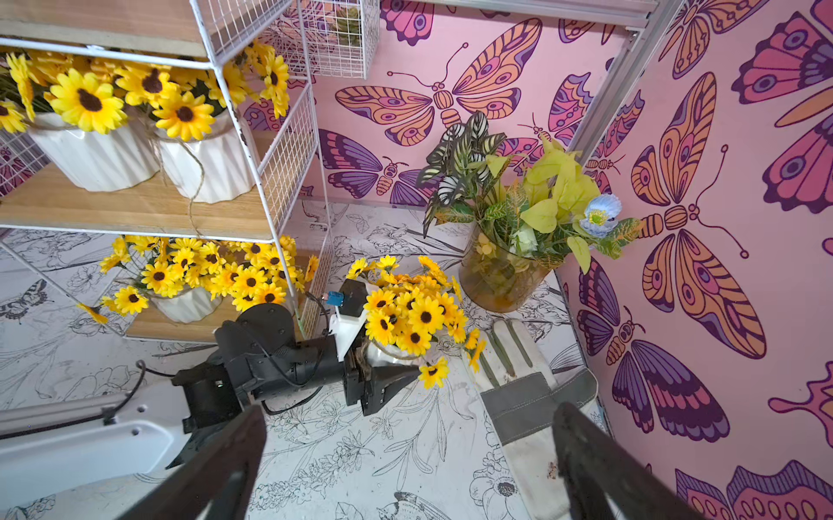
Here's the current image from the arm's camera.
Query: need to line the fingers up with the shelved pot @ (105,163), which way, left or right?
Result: From what I can see, left.
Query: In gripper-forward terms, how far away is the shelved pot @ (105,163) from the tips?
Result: Roughly 0.246 metres.
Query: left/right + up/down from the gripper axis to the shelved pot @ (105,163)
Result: It's 0.319 metres to the left and 0.032 metres up.
